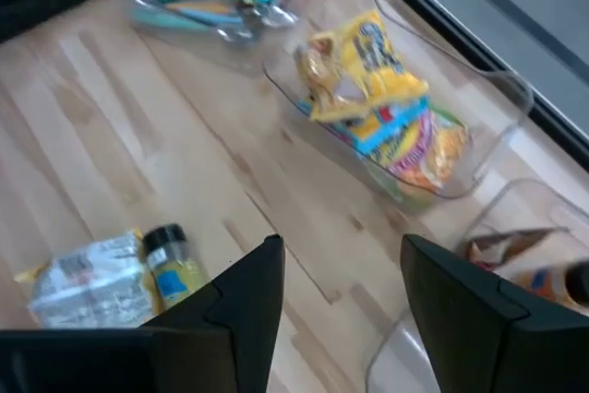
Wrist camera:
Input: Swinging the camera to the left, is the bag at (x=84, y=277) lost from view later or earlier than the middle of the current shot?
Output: later
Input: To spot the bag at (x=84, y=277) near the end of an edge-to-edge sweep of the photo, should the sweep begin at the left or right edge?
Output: right
